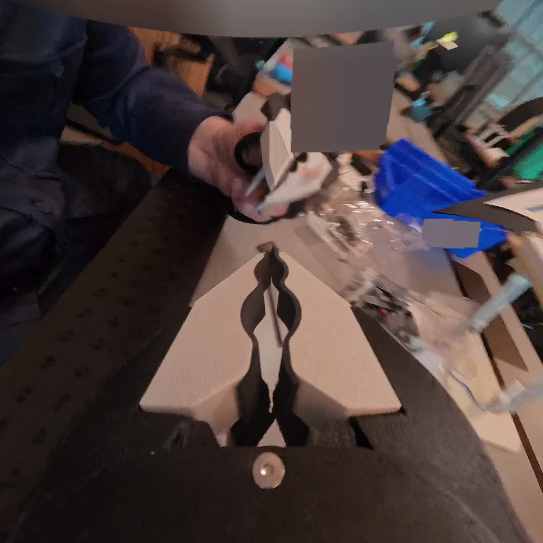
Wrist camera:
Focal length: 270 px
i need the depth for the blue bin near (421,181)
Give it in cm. 56.2 centimetres
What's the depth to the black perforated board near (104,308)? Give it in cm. 23.1 centimetres
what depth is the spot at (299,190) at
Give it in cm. 19.1 centimetres
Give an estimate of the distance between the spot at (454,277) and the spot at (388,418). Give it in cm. 66.4 centimetres
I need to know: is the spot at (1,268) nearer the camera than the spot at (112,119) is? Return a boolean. True
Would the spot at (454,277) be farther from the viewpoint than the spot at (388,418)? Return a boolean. True
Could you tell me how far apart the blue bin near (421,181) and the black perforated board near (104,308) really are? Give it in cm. 59.6 centimetres
